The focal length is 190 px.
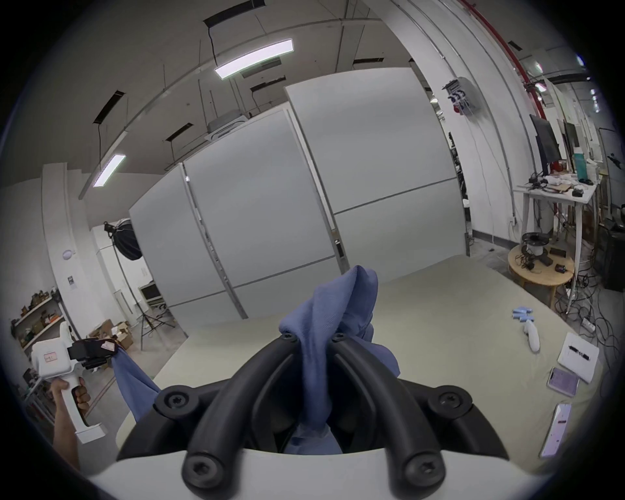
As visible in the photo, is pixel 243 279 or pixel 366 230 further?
pixel 243 279

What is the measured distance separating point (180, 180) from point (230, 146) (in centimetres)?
55.5

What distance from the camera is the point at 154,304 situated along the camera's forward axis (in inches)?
118.67

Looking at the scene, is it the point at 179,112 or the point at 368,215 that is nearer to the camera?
the point at 368,215

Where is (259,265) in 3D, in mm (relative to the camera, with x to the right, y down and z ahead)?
(-434, 122, 1471)

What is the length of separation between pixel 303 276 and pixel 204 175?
118.0 centimetres

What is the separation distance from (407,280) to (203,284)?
5.496ft

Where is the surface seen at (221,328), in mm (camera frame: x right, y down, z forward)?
(-645, 554, 1135)

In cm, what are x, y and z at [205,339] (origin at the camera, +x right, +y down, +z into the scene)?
(-72.8, 60.5, 104.0)

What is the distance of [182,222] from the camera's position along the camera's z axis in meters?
1.385

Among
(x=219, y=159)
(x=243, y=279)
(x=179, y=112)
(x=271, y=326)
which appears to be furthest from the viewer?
(x=179, y=112)

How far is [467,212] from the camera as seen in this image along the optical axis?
2.337m

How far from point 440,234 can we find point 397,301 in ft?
3.083

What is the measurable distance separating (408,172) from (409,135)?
0.315m

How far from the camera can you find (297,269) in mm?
1467

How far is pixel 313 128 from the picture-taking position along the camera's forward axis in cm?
117.1

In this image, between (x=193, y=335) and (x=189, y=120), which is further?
(x=189, y=120)

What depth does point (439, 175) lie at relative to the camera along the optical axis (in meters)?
1.215

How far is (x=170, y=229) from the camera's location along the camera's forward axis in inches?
55.35

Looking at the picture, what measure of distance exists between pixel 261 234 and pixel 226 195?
1.407 ft

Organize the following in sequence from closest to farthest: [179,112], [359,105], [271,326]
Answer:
[271,326]
[359,105]
[179,112]

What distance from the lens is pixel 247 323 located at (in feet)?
3.660

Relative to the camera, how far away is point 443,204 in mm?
1277
